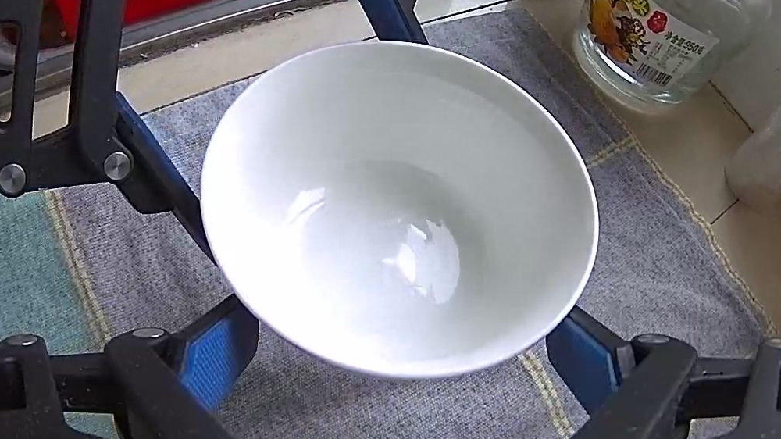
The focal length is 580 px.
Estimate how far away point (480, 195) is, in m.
0.171
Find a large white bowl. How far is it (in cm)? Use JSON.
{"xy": [399, 211], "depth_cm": 17.4}
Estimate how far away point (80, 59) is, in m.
0.123
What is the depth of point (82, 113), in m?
0.125
